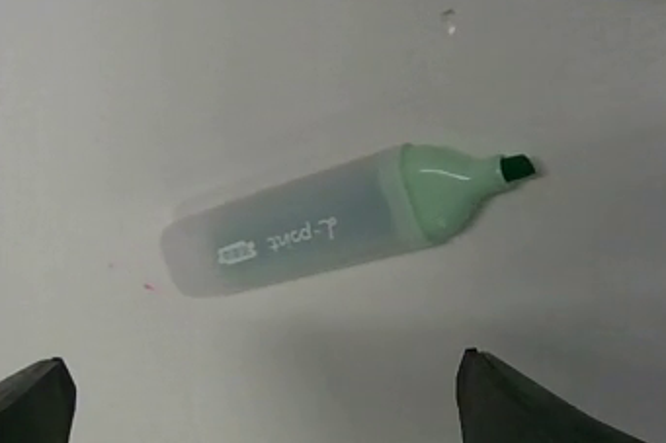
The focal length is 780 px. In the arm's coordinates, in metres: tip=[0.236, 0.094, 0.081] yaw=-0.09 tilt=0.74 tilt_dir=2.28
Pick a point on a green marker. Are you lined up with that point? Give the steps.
Green marker: pixel (411, 198)
Where the gripper would land if lowered straight down: (393, 279)
Offset right in the picture ≈ 0.006 m
Offset up in the picture ≈ 0.024 m
Picture right, in the arm's axes = (cos(yaw), sin(yaw)) = (cos(-0.09), sin(-0.09)) = (0.996, -0.090)
Picture up, in the arm's axes = (-sin(yaw), cos(yaw)) = (0.090, 0.996)
Move = offset right × picture right + offset up × picture up = 0.006 × (0.996, -0.090) + 0.024 × (0.090, 0.996) = (0.008, 0.023) m
New position = tip + move = (0.236, 0.094) + (0.008, 0.023) = (0.244, 0.117) m
Length of the move = √(0.008² + 0.023²) = 0.024 m
Lined up (within 0.02 m)? 0.024 ≥ 0.02, so no
